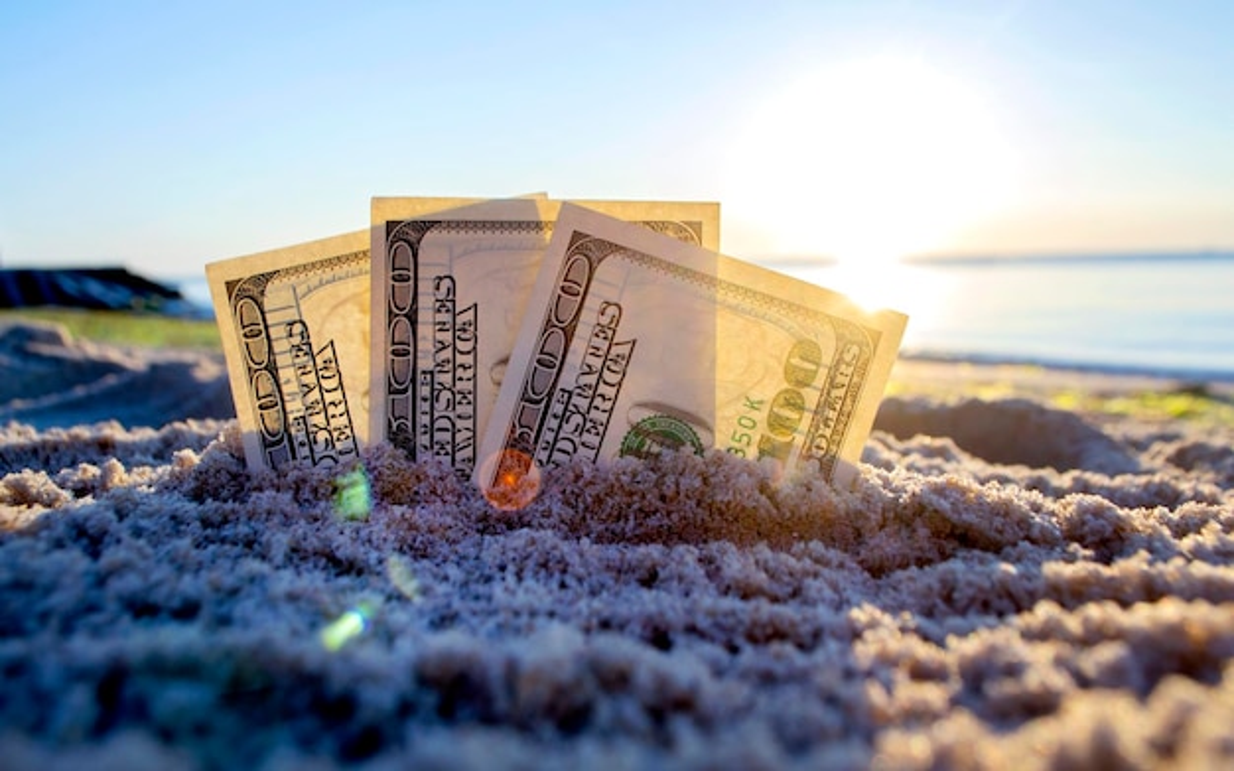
Prompt: In this image, is the green seal on banknote over 8 cm away from the camera? Return JSON.
Response: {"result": true}

Prompt: If you stretched a string from the spot at [519, 484] straight to the spot at [513, 255], how long would it be, in cm? Return JSON.
Response: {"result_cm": 4.4}

Prompt: Report the depth value at the hundred dollar bill located at [681, 359]. Answer in cm. Return JSON.
Response: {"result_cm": 17.0}

Prompt: Range to the spot at [509, 458], in cm? Return JSON.
Response: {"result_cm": 16.6}

Prompt: The hundred dollar bill located at [681, 359] to the green seal on banknote located at [659, 436], how far, in cm? Return JSON.
Response: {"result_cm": 1.5}

Prompt: how far away is the spot at [513, 255] from the camera in this shot
Answer in cm. Return JSON.
Response: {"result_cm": 17.5}

Prompt: Roughly how far is the spot at [509, 458] from the spot at [771, 328] in the actual scene, in cm? Return JSON.
Response: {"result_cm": 5.4}

